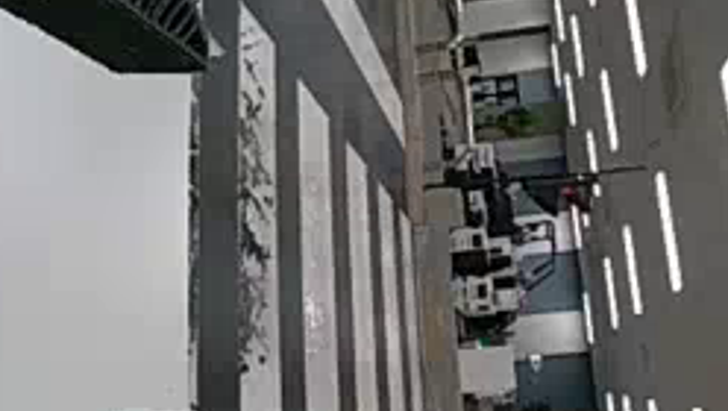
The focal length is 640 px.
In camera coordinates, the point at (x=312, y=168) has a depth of 3.73 meters.
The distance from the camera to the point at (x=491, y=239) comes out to 10.17 meters.
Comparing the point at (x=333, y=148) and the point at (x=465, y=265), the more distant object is the point at (x=465, y=265).
